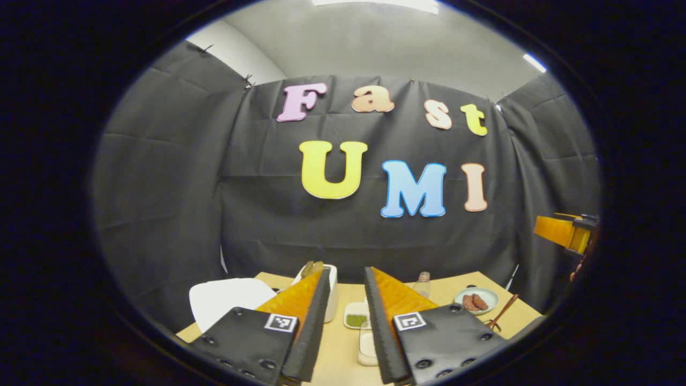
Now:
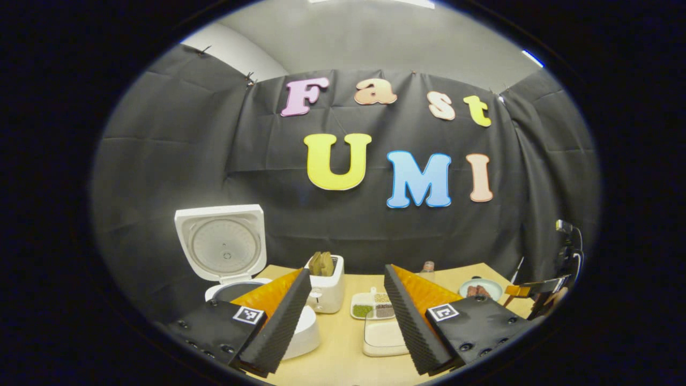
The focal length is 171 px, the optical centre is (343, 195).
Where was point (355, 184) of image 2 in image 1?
[349, 193]
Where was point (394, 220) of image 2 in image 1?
[388, 229]
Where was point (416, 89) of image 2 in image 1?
[414, 97]
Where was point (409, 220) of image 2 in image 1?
[403, 229]
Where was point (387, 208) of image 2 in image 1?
[381, 218]
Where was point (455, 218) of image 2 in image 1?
[449, 227]
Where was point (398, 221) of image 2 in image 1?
[392, 230]
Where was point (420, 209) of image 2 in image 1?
[414, 219]
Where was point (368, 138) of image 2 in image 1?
[364, 146]
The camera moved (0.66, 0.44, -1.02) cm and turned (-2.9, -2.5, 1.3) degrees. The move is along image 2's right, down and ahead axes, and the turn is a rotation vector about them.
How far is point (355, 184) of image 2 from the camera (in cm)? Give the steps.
In image 1: (349, 193)
Lens distortion: small
With the camera's turn undone = (349, 193) rotated by (2.9, 2.5, -1.3) degrees = (356, 184)
Shift in x = 356 - 355 = 1 px, too small to triangulate
Estimated depth ≈ 85.5 cm
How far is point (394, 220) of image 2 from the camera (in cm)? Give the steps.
In image 1: (388, 229)
Lens distortion: small
With the camera's turn undone = (388, 229) rotated by (2.9, 2.5, -1.3) degrees = (396, 219)
Shift in x = 396 - 394 = 2 px, too small to triangulate
Estimated depth ≈ 83.6 cm
